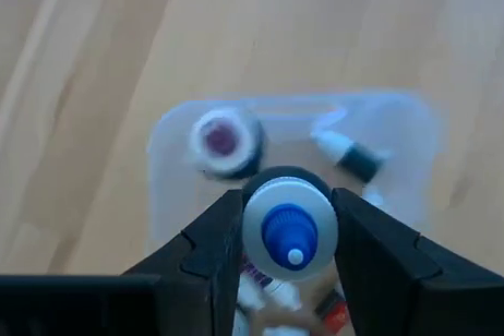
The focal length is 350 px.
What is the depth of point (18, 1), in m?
0.271
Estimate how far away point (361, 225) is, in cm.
7.9
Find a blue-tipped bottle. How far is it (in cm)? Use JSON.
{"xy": [289, 229], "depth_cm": 8.5}
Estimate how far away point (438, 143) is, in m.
0.243
